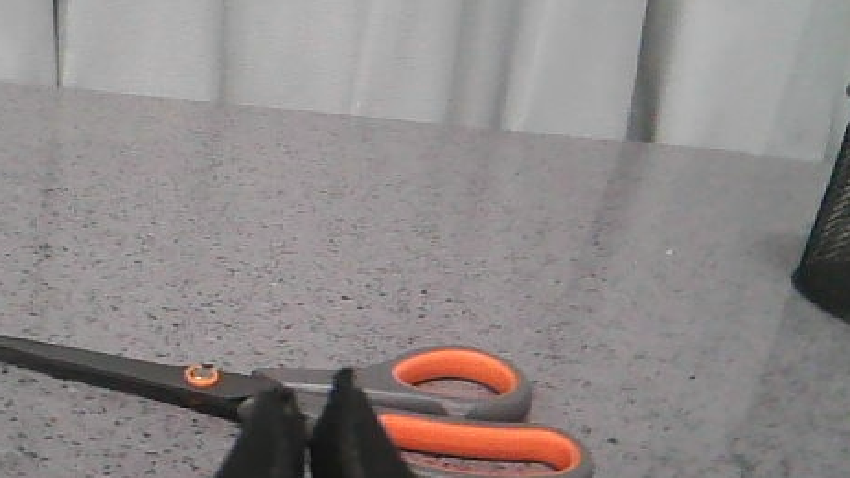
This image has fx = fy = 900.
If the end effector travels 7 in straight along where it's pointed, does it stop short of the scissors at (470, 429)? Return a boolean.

false

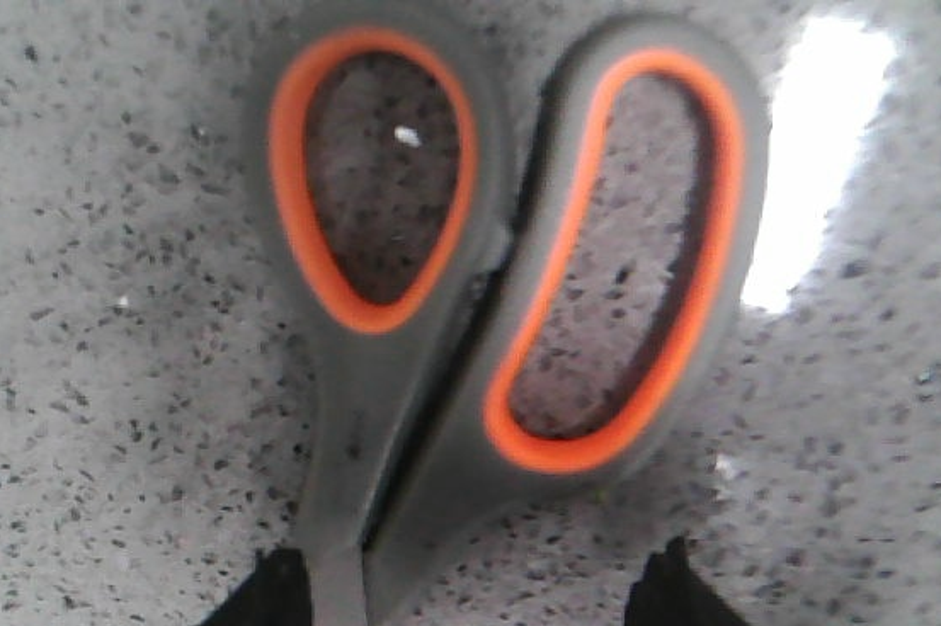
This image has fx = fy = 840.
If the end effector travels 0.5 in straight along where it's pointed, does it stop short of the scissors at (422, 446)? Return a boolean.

true

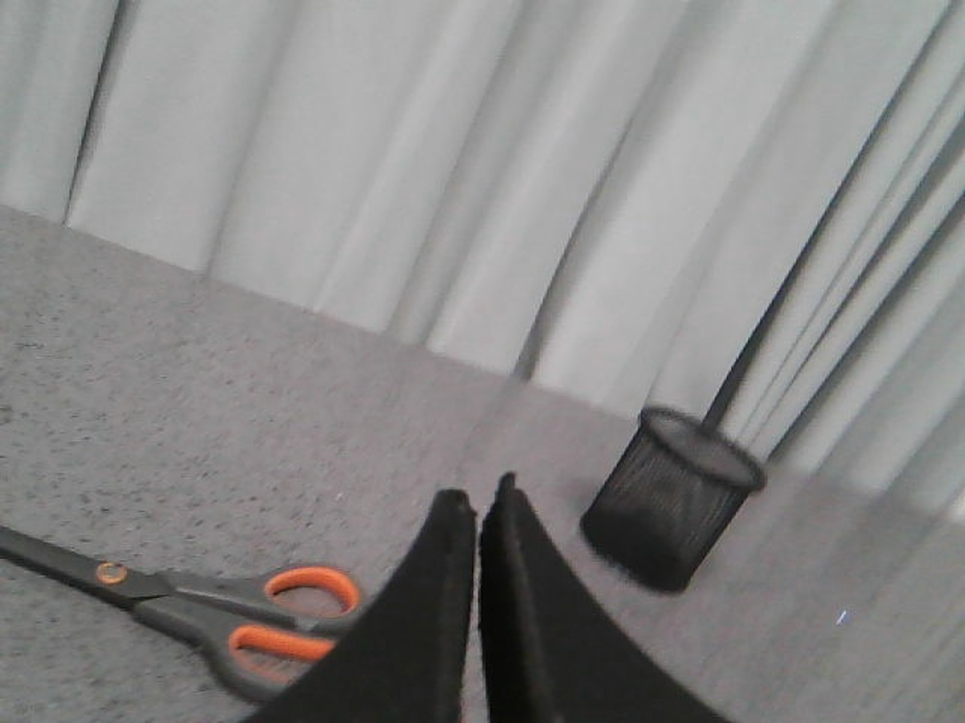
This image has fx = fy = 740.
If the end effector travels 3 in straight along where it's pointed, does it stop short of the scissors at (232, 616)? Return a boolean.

true

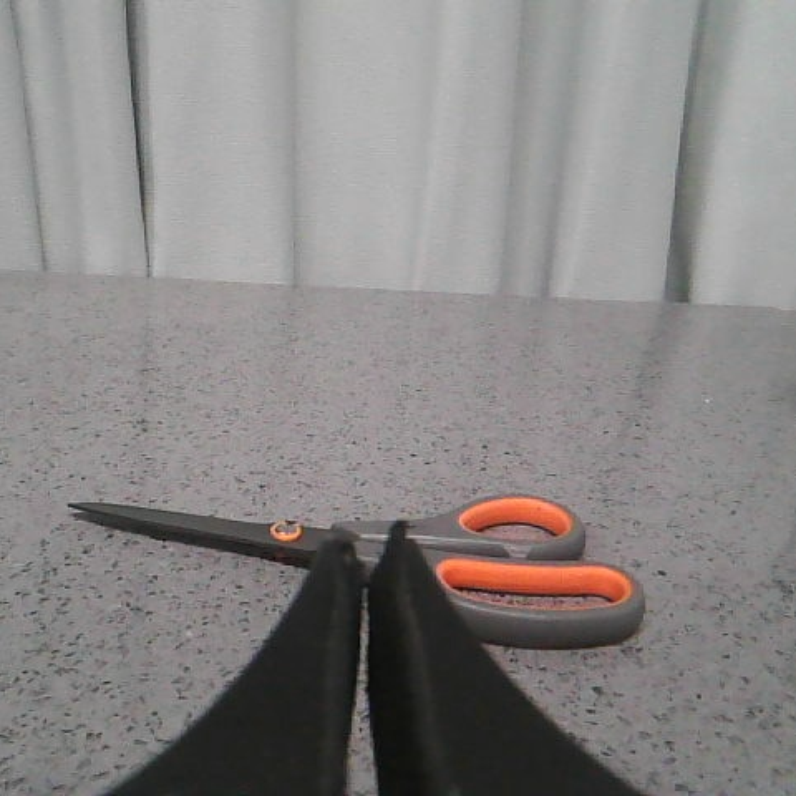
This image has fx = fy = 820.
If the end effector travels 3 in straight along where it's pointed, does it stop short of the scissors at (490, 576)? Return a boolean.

true

